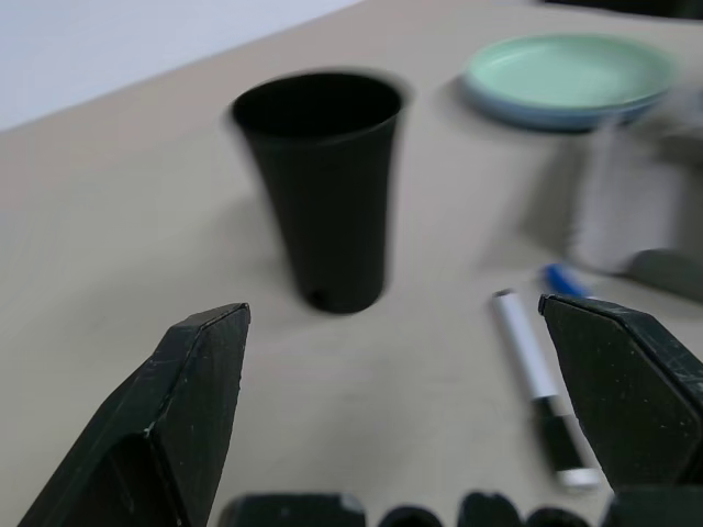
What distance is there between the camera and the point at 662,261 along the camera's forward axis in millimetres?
229

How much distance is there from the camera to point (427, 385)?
0.200 meters

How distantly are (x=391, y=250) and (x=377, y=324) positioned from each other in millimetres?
56

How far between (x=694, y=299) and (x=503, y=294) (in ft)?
0.326

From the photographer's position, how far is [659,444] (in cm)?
6.5

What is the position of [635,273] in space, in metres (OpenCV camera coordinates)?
(0.158, 0.005, 0.239)

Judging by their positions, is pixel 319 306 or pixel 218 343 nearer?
pixel 218 343

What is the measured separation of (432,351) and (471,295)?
0.044 m

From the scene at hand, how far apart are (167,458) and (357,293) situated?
0.174 m

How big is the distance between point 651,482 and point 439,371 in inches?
5.47

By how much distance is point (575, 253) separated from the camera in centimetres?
25.1

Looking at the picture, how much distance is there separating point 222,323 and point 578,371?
0.241 ft

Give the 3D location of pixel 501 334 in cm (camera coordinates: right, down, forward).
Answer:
(7.6, 3.5, 21.8)

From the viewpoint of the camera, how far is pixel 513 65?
1.412 ft

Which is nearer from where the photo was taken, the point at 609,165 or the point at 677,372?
the point at 677,372

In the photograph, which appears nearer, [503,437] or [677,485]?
[677,485]

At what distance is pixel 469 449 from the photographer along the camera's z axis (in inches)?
7.03

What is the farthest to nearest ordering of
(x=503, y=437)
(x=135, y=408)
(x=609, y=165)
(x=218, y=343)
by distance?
1. (x=609, y=165)
2. (x=503, y=437)
3. (x=218, y=343)
4. (x=135, y=408)

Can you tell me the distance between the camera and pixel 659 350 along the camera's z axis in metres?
0.068

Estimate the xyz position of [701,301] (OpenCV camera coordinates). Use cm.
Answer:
(18.4, 1.9, 22.4)

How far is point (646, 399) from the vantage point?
0.068 metres

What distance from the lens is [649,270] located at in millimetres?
234

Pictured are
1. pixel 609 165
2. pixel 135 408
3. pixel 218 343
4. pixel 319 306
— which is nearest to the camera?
pixel 135 408
